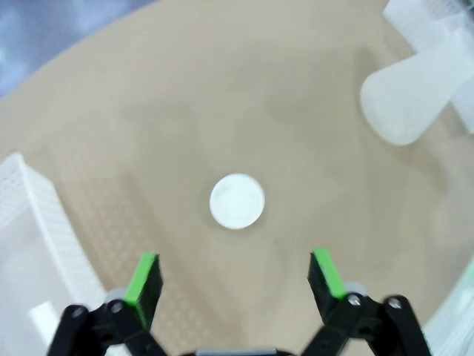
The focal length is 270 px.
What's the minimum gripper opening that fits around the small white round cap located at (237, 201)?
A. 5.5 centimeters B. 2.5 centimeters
A

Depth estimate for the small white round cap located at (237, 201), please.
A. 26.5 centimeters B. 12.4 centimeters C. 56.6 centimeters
A

